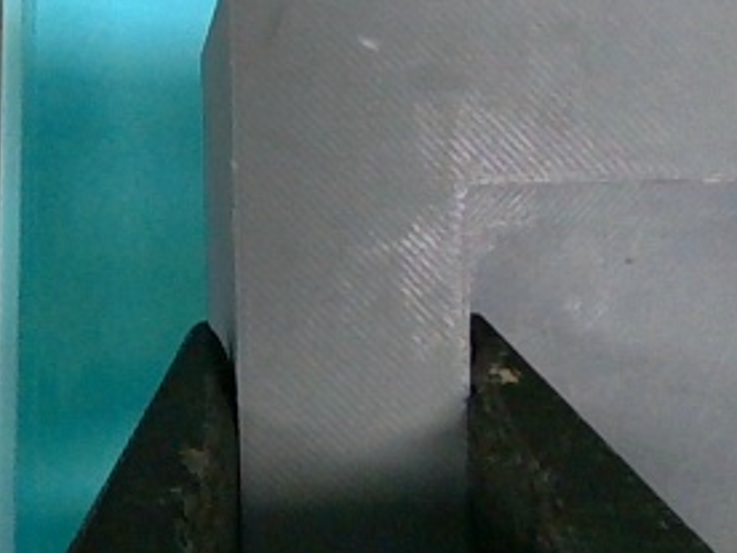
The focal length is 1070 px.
estimated depth of the surface at <562, 199>: 10.7 centimeters
the surface at <343, 498> depth estimate: 8.8 centimeters
depth reading for the surface at <263, 498>: 8.7 centimeters
